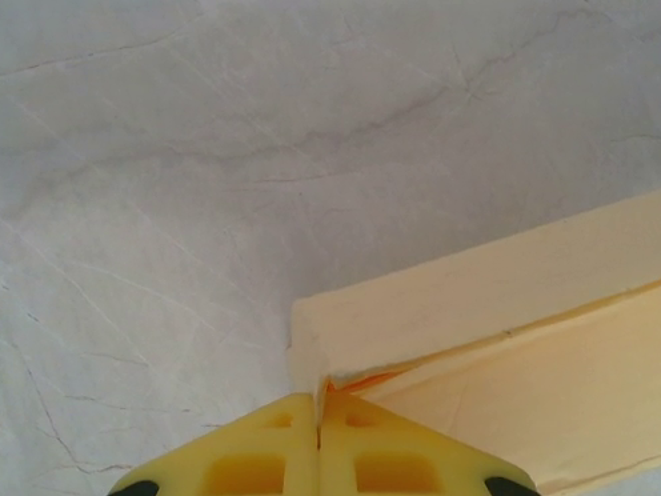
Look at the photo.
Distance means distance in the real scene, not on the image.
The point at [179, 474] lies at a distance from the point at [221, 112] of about 16.8 cm.
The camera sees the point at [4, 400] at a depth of 19.5 cm.
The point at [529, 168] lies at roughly 22.3 cm from the camera.
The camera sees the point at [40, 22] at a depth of 20.2 cm.
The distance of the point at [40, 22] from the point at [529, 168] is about 21.0 cm.
